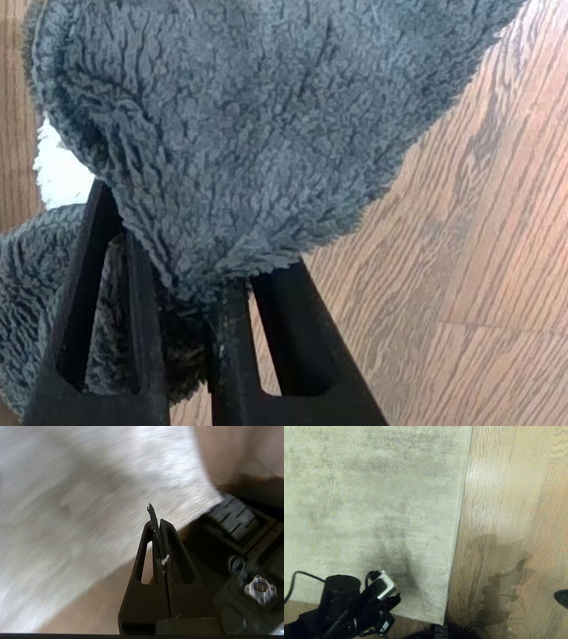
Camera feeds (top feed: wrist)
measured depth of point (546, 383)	60.5 centimeters
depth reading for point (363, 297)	54.1 centimeters
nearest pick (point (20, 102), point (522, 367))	point (20, 102)
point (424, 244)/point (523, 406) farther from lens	point (523, 406)
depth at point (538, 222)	54.1 centimeters
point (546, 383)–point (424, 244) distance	16.6 centimeters
